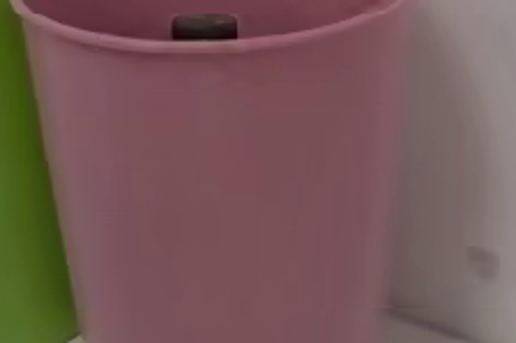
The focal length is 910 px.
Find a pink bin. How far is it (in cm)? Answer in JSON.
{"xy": [229, 256], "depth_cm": 35.3}
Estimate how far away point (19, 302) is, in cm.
48.1
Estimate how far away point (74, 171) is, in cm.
35.9
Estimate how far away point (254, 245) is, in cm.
35.1
